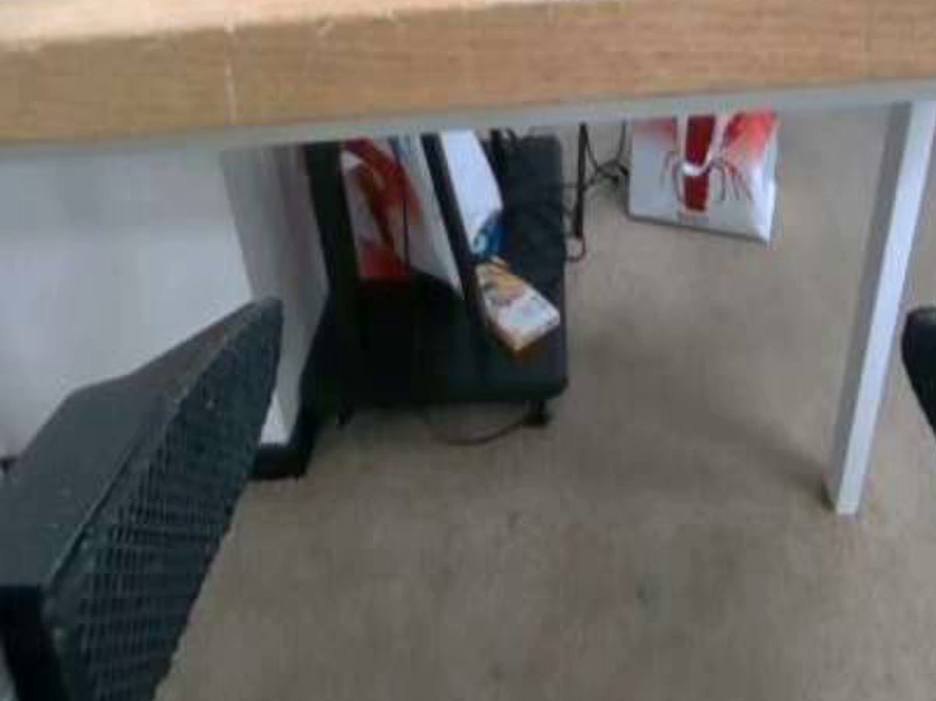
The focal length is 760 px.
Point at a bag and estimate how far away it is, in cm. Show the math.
Location: (702, 168)
Endpoints: (631, 169), (774, 176)
Span in pixels = √((774 - 631)² + (176 - 169)²) = 143 px
Actual span ≈ 27.8 cm
Depth = focal length · actual span / span in pixels = 760 · 27.8 / 143 = 147.7 cm
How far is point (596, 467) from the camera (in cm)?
112.8
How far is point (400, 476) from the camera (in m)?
1.14
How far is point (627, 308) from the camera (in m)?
1.39
